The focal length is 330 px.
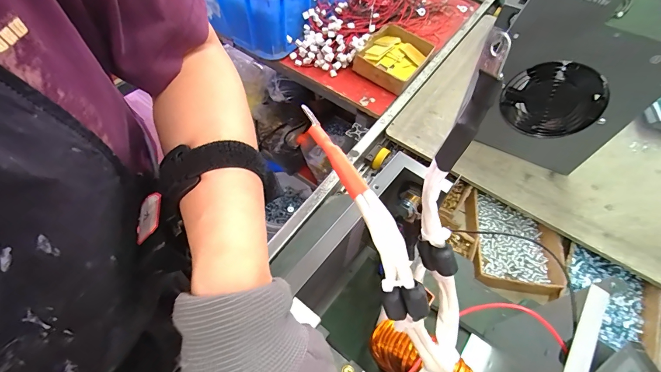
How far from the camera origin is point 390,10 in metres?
0.892

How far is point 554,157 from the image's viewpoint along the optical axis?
633 millimetres

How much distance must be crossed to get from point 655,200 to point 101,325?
85.9 cm

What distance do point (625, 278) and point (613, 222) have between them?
0.100 metres

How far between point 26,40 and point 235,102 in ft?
0.396

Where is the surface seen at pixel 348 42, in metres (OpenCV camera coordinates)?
(0.041, -0.335, 0.779)

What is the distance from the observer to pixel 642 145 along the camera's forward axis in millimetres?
710

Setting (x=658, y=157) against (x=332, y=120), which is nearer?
(x=658, y=157)

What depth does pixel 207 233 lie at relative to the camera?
0.601ft

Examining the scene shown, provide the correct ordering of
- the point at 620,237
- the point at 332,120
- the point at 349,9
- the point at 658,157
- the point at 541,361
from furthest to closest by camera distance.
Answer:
1. the point at 332,120
2. the point at 349,9
3. the point at 658,157
4. the point at 620,237
5. the point at 541,361

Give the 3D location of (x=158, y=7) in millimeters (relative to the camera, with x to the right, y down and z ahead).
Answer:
(-108, -112, 209)

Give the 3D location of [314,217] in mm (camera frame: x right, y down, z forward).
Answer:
(-28, 54, 576)

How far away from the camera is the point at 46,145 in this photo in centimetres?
14.9

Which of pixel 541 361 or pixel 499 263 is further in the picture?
pixel 499 263

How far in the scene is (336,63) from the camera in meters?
0.778

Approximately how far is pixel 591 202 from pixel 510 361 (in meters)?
0.365

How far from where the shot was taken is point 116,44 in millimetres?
203

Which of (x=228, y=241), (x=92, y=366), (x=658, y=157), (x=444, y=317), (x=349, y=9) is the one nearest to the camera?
(x=228, y=241)

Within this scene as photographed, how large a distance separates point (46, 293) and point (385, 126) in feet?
2.024

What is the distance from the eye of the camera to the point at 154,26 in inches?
8.41

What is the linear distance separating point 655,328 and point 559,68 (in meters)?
0.452

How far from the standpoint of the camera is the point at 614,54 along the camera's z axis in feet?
1.486

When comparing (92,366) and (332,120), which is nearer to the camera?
(92,366)
